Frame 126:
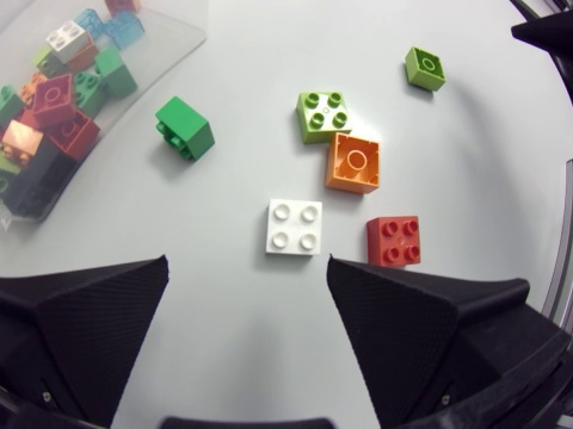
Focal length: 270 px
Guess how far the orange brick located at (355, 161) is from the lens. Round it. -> 0.17 meters
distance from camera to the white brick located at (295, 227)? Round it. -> 0.16 meters
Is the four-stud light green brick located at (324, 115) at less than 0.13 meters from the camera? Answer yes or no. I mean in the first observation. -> No
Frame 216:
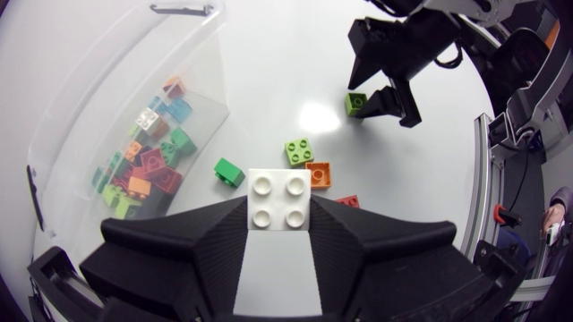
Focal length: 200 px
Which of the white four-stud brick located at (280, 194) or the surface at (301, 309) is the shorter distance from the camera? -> The white four-stud brick located at (280, 194)
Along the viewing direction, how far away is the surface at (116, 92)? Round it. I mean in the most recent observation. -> 0.23 meters
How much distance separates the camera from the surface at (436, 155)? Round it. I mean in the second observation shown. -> 0.27 meters
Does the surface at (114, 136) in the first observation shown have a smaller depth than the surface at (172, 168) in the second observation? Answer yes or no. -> Yes
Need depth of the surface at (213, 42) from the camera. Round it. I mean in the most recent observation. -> 0.18 meters
